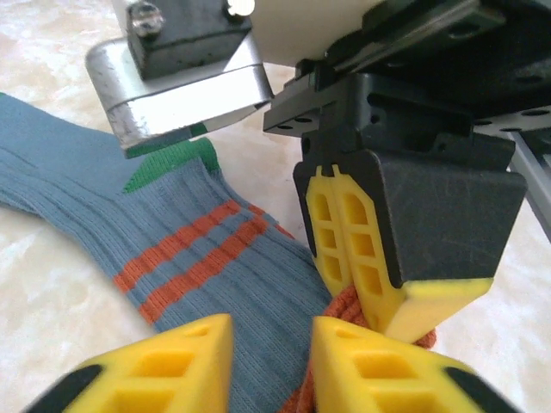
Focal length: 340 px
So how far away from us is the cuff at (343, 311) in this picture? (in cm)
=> About 11.7 cm from the camera.
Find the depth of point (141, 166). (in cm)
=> 20.9 cm or so.
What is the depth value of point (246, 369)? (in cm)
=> I'd say 13.3 cm.
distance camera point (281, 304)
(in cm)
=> Roughly 15.3 cm.
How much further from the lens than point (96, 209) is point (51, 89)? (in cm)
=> It's 8.3 cm farther away.
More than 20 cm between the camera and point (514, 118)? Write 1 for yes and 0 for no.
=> 0
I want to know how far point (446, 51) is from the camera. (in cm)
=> Somewhere near 9.1 cm.
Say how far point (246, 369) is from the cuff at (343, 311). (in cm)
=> I'd say 4.7 cm.
